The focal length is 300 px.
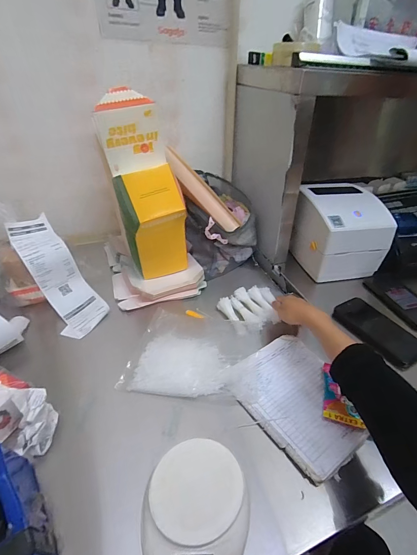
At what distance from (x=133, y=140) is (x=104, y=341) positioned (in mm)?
478

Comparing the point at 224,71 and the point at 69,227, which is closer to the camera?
the point at 224,71

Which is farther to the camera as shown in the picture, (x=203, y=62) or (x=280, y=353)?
(x=203, y=62)

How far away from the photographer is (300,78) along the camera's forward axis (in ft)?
1.746

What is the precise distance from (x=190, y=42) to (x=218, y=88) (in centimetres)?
11.2

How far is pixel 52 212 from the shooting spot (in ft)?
2.678

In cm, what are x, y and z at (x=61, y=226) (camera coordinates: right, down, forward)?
(-38.4, -13.2, 83.4)

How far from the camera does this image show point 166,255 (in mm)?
695

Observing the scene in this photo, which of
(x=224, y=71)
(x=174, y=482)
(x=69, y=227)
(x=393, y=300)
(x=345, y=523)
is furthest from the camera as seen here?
(x=69, y=227)

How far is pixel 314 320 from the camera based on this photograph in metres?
0.465

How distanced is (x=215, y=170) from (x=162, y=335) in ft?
1.744

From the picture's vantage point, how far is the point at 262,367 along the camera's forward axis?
500mm

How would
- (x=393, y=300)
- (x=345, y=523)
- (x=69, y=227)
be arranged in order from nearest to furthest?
(x=345, y=523)
(x=393, y=300)
(x=69, y=227)

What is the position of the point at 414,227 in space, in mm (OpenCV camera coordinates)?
(531, -128, 725)

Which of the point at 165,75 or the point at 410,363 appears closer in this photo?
the point at 410,363

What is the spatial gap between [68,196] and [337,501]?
87.7 cm

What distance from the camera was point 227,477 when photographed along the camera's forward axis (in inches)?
13.66

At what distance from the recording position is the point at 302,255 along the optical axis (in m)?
0.714

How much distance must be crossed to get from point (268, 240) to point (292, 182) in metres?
0.164

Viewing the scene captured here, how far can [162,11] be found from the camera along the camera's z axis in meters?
0.665

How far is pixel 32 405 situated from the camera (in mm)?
412

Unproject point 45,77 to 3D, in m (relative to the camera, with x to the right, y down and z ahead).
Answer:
(-0.342, -0.425, 0.683)

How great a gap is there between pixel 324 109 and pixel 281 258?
94.4cm
